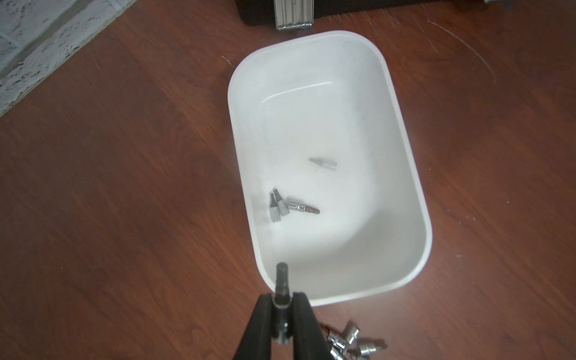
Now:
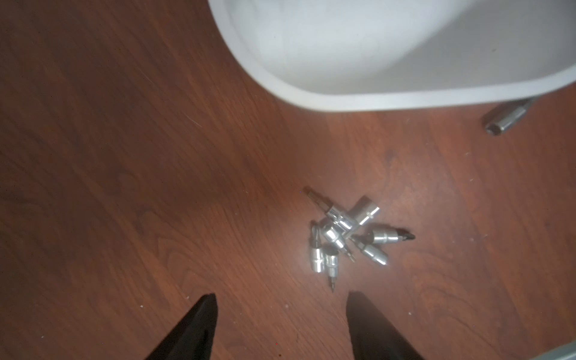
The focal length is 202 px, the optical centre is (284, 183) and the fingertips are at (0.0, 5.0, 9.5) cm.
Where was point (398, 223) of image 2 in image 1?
[375, 336]
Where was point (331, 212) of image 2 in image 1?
[330, 337]
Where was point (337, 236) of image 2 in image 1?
[337, 354]
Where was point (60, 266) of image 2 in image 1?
out of view
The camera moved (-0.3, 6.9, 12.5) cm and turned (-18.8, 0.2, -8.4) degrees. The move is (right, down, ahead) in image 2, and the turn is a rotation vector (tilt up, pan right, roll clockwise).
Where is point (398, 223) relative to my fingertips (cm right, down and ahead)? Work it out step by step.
Same point in image 1: (375, 336)
Lens distortion: small
Without the rotation = (375, 336) rotated by (18.8, -0.2, 8.4) degrees = (344, 259)
Shift in x = 344 − 398 = -54 px
Pixels from centre = 344 − 284 = 60 px
Depth = (focal length × move right − pixels from centre × move ahead) / shift = (202 × (-0.3) − 60 × 12.5) / (-54) = (-60.6 − 750) / (-54) = -810.6 / (-54) = 15.0 cm
Right of the camera ≈ 8.5 cm
Down from the camera ≈ 2.8 cm
Offset = (right, down, depth) − fingertips = (8.5, 2.8, 15.0) − (0.0, 5.0, 9.5) = (8.5, -2.2, 5.5) cm
Would the fingertips close on that exact spot? no
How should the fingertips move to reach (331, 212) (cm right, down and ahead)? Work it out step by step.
Same point in image 1: (330, 337)
Lens distortion: small, but non-square pixels can throw off triangulation
Depth ≈ 15.7 cm
Right of the camera = (x − centre x) × depth / focal length = (331 − 284) × 15.7 / 202 = 3.7 cm
Down from the camera = (y − centre y) × depth / focal length = (212 − 183) × 15.7 / 202 = 2.3 cm
Offset = (right, down, depth) − fingertips = (3.7, 2.3, 15.7) − (0.0, 5.0, 9.5) = (3.7, -2.7, 6.2) cm
Would the fingertips close on that exact spot? no
